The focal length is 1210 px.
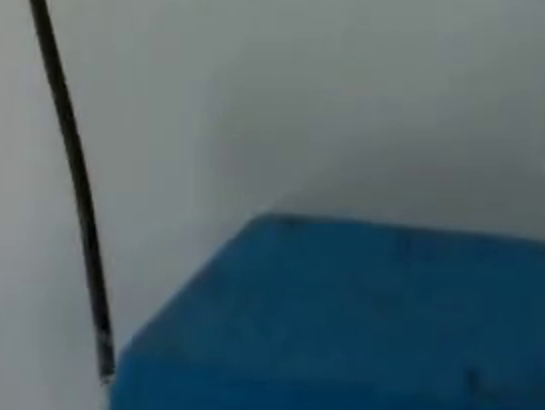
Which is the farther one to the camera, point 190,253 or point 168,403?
point 190,253

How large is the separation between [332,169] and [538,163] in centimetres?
2.4

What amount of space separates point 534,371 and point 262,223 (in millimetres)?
50

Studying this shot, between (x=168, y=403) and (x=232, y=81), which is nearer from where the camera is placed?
(x=168, y=403)

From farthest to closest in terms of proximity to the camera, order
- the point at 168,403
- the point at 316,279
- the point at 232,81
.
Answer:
the point at 232,81
the point at 316,279
the point at 168,403

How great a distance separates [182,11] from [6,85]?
24 millimetres

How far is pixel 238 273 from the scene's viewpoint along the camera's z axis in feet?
0.40

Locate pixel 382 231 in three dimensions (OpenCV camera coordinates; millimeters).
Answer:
(13, 3, 141)

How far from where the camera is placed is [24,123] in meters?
0.15

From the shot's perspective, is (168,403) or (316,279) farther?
(316,279)

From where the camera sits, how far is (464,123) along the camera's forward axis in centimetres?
13.9

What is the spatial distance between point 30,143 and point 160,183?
0.055ft

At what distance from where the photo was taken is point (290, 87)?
142 millimetres

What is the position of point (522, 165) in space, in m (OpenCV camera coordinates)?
(0.029, -0.005, 0.138)

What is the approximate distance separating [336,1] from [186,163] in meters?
0.03

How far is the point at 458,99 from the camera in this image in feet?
0.45

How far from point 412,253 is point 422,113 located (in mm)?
17

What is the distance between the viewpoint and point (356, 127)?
141 mm

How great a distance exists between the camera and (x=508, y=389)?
9.5cm

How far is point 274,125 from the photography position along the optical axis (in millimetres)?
143

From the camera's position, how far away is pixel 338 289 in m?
0.12

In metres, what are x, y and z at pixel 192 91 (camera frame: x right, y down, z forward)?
(-0.009, -0.014, 0.144)

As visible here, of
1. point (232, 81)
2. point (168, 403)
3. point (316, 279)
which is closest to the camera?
point (168, 403)
